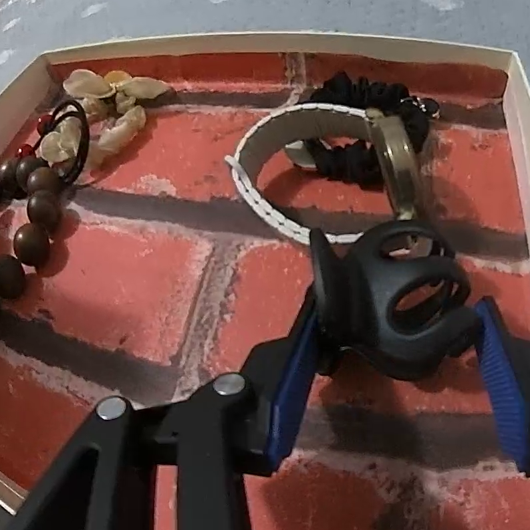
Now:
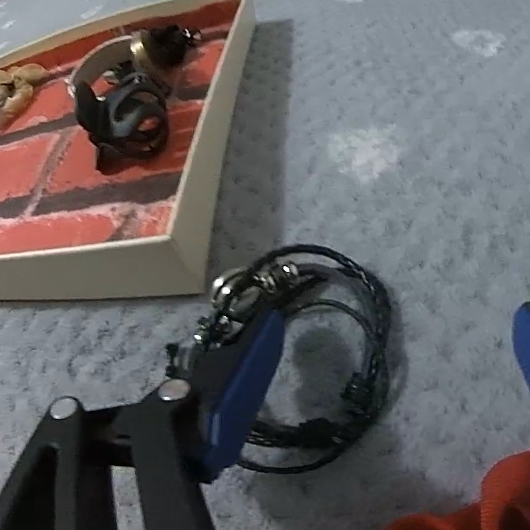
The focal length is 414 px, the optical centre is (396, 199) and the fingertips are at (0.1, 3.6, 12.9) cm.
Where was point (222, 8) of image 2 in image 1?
[466, 72]
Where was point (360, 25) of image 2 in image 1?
out of view
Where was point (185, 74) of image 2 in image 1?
[431, 185]
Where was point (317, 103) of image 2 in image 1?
out of view
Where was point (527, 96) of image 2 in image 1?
out of view
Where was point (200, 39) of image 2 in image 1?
[439, 117]
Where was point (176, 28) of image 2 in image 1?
[404, 92]
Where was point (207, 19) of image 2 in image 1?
[442, 81]
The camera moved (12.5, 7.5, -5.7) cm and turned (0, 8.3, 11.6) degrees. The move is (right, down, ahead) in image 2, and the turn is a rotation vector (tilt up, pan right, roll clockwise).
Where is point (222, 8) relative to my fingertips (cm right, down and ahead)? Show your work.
In image 1: (466, 72)
Lens distortion: too large to triangulate
Estimated depth ≈ 26.9 cm
Right of the camera ≈ -13.2 cm
Down from the camera ≈ -14.5 cm
From the fingertips = (right, down, depth) − fingertips = (-13.2, -14.5, 26.9) − (0.1, 3.6, 12.9) = (-13.3, -18.1, 14.0) cm
Between the fingers? no
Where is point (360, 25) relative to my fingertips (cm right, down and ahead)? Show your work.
In image 1: out of view, so can't triangulate
Estimated depth ≈ 28.2 cm
Right of the camera ≈ -2.6 cm
Down from the camera ≈ -12.7 cm
From the fingertips = (right, down, depth) − fingertips = (-2.6, -12.7, 28.2) − (0.1, 3.6, 12.9) = (-2.7, -16.3, 15.3) cm
Between the fingers? no
